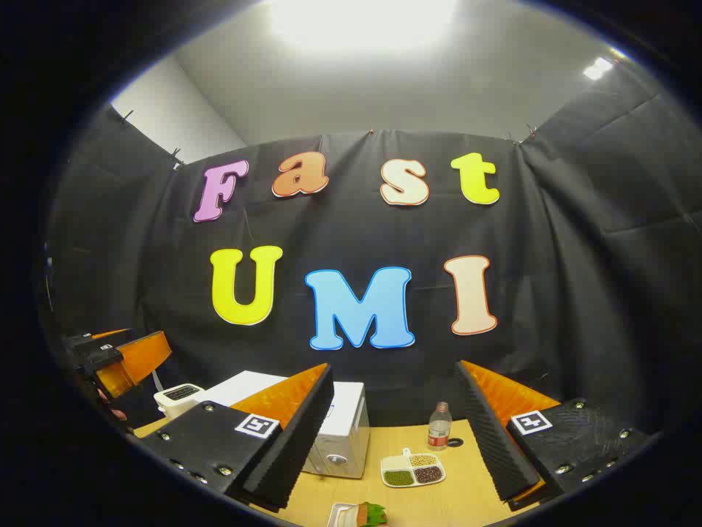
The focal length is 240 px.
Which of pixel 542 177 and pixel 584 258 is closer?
pixel 584 258

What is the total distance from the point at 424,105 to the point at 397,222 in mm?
1754

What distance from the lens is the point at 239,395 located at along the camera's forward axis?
48.4 cm

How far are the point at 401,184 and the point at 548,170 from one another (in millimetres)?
613

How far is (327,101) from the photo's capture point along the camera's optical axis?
5.507 feet

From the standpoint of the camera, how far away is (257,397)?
0.10m

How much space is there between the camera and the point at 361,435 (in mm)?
446

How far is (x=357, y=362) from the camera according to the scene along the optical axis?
0.70m

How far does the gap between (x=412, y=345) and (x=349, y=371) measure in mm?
230

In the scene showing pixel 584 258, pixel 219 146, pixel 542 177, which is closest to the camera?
pixel 584 258

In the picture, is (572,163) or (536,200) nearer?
(572,163)

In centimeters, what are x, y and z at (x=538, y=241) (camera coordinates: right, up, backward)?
(66.9, 9.5, -64.0)

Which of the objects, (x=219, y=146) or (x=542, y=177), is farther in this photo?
(x=219, y=146)

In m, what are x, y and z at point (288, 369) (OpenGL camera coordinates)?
(-0.233, -0.411, -0.720)

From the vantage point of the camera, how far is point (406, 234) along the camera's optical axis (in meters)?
0.76

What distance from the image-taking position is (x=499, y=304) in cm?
66.6

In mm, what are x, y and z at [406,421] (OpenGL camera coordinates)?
(164, -632, -624)

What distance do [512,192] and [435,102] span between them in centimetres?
155.8

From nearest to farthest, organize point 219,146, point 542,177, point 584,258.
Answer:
1. point 584,258
2. point 542,177
3. point 219,146

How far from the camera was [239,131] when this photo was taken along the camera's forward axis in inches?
75.33

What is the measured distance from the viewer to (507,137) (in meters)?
0.83

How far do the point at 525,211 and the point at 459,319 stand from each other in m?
0.54

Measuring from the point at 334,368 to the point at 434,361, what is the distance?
332 millimetres
